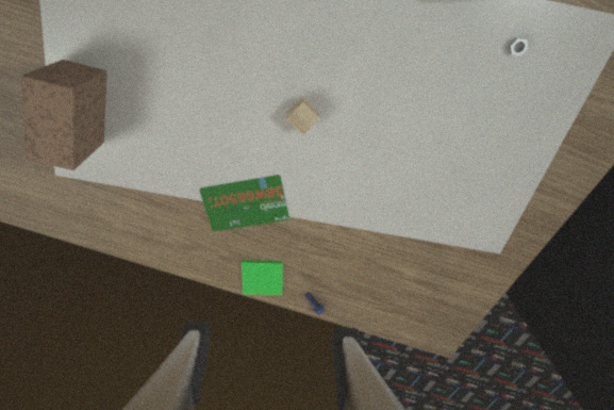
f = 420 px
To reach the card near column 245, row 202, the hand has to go left.
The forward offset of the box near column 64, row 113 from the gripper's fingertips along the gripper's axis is 8.4 inches.
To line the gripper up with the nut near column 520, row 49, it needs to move 7.9 inches to the right.
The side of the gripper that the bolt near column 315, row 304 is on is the right.
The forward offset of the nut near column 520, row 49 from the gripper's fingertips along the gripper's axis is 11.0 inches.
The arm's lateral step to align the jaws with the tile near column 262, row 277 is 0.8 inches to the left.
